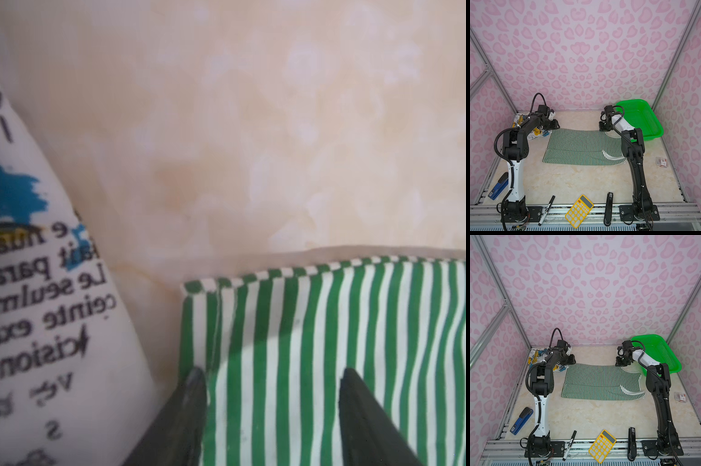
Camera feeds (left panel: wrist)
Depth to the striped cloth at (460,364), please. Reply in plain English.
Answer:
Roughly 14.2cm.
Left or right of the claw is the printed cloth at (33,317)? Reply in plain English.
Answer:
My answer: left.
Checking alignment with the striped cloth at (460,364): does the arm go left or right? Reply in plain English.
Answer:
Should be right.
What depth does the camera see the printed cloth at (33,317) at? Reply in plain English.
Answer:
Roughly 7.5cm from the viewpoint.
